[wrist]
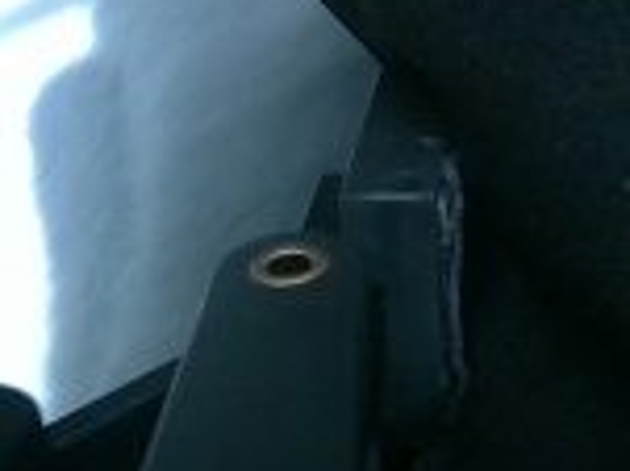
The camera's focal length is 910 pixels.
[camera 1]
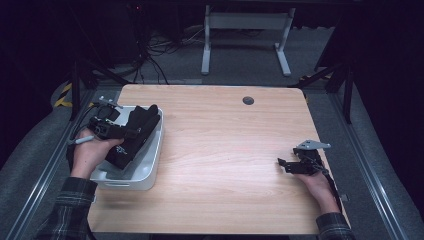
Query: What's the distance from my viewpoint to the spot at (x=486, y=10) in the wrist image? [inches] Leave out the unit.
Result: 3.2
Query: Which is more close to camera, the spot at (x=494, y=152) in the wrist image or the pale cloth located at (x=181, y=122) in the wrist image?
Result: spot at (x=494, y=152) in the wrist image
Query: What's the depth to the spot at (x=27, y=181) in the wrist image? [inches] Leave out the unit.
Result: 9.2
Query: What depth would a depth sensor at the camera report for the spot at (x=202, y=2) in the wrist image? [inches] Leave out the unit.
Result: 9.3
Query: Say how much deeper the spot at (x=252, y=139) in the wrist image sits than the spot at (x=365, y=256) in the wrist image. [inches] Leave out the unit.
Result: 5.9
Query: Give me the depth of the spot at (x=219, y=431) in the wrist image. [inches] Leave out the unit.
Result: 2.5
